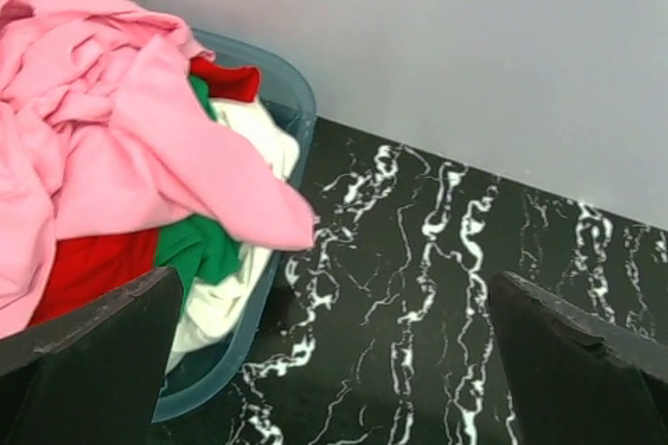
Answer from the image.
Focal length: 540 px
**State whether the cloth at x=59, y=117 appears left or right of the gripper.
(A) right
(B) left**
B

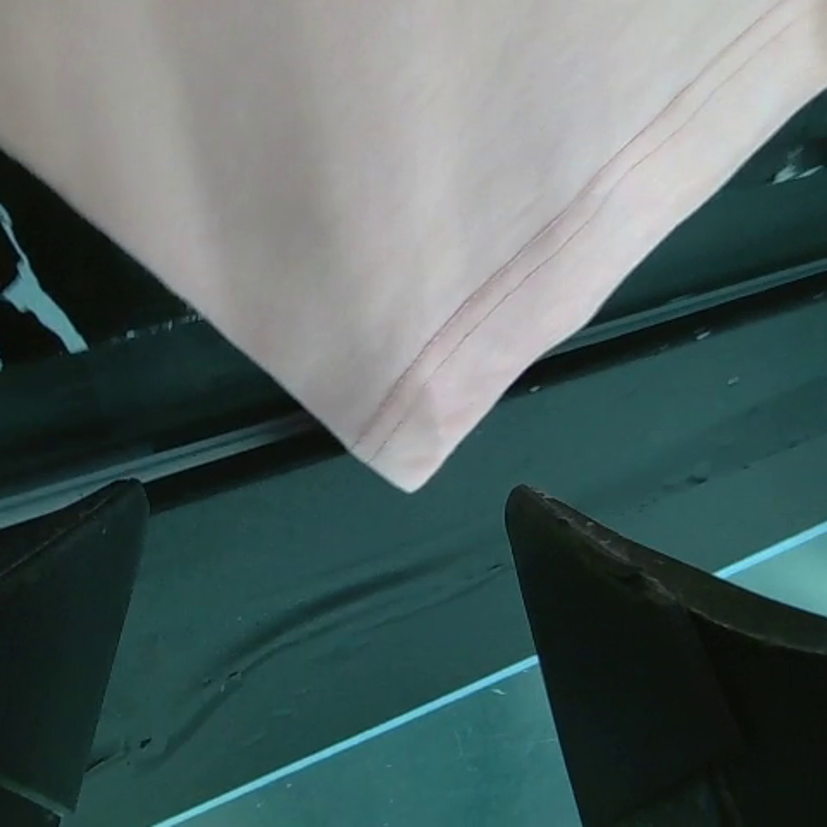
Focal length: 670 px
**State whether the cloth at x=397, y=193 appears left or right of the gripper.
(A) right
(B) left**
A

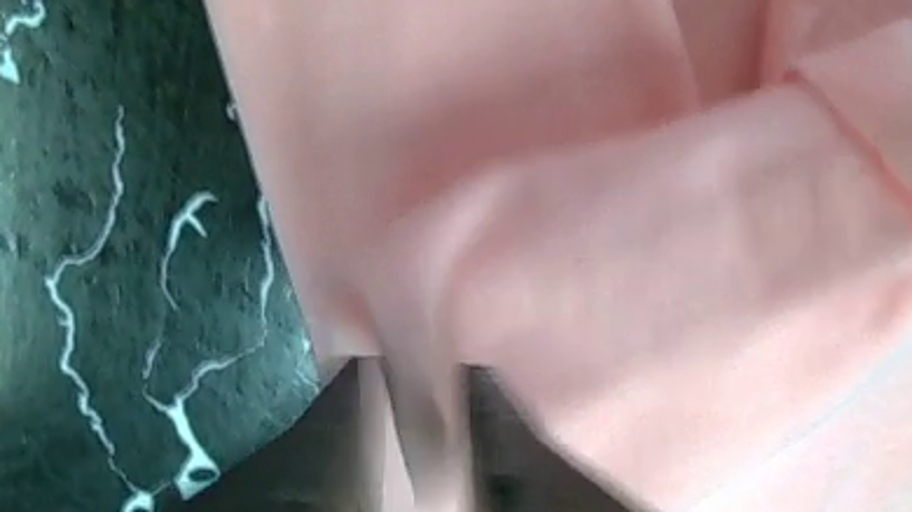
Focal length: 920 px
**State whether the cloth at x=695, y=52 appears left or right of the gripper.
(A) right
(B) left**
A

